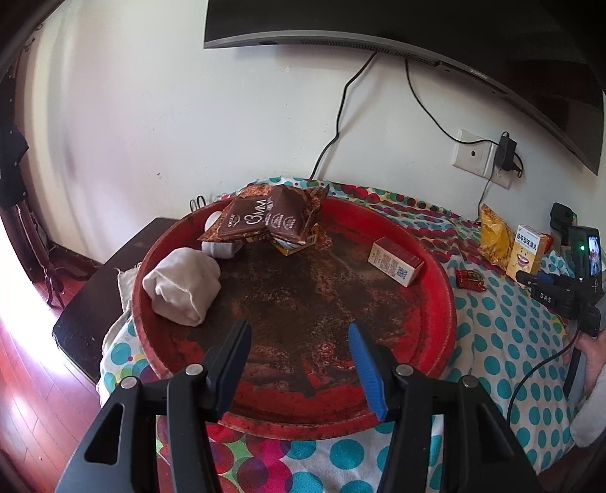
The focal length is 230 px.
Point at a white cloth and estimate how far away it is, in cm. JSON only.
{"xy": [181, 286], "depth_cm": 17.1}
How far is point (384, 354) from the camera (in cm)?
8.4
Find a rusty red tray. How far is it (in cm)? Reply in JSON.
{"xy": [299, 389], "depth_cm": 15.8}
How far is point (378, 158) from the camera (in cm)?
42.5
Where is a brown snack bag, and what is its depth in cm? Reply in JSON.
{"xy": [285, 212], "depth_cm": 20.4}
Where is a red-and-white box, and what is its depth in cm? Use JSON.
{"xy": [402, 266], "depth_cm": 24.8}
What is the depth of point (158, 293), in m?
0.169
